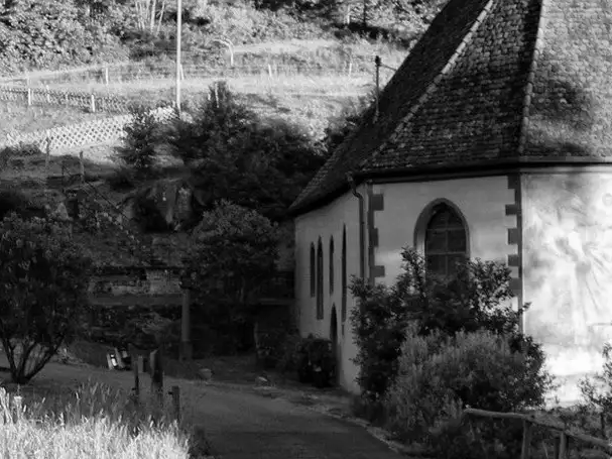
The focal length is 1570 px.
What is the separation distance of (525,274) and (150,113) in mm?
29138

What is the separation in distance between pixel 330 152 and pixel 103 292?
29.2 feet

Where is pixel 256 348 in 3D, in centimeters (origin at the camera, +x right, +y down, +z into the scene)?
(-118, 279, 3724)

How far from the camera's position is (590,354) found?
25073 millimetres

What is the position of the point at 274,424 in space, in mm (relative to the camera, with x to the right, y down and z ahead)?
(-474, 2844, 23305)

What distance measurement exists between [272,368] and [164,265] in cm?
665

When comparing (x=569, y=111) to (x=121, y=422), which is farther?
(x=569, y=111)

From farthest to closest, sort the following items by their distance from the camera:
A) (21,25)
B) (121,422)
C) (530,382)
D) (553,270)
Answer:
(21,25) → (553,270) → (530,382) → (121,422)

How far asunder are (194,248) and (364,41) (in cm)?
3252

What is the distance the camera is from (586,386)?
20596 millimetres

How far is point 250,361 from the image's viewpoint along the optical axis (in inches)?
1444

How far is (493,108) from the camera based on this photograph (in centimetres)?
2645

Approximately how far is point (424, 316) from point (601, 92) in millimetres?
5297

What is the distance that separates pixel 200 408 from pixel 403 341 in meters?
3.71

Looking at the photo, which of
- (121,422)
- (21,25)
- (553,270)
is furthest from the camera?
(21,25)

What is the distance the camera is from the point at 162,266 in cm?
4041

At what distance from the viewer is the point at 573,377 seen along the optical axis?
25061 mm

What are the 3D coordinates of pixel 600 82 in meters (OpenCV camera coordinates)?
(4.90, -2.47, 26.55)

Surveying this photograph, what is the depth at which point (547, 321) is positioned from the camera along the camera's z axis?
83.1ft

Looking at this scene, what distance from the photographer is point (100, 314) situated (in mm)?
37648

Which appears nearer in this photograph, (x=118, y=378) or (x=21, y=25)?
(x=118, y=378)

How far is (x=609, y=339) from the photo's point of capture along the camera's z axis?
25.0 meters
